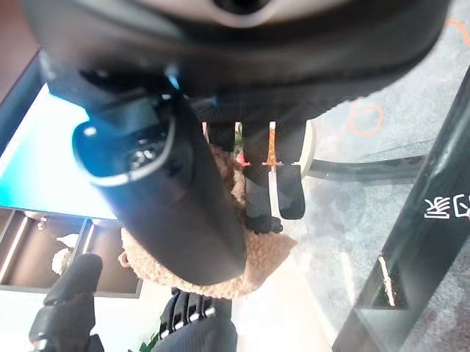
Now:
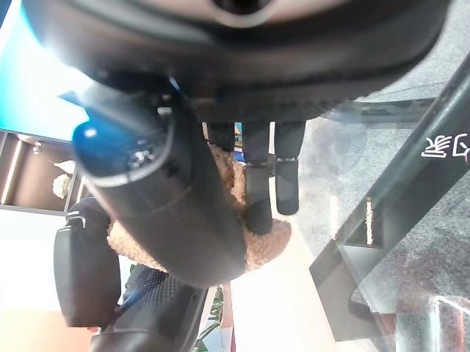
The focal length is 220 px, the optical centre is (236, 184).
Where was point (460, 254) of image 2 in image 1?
out of view
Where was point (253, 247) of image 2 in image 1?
moved
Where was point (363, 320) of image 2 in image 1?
out of view
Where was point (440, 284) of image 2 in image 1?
out of view
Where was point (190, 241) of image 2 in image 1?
on the gripper
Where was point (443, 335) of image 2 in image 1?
out of view
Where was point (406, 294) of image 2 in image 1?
out of view
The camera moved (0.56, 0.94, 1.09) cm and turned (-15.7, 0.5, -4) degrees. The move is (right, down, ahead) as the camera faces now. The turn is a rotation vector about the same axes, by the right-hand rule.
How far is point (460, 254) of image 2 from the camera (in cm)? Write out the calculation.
Same point in image 1: out of view, so can't triangulate
Depth by eye ≈ 22.3 cm
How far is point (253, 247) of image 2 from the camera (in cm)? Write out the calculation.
Same point in image 1: it moved, so can't triangulate
Depth by eye ≈ 10.5 cm
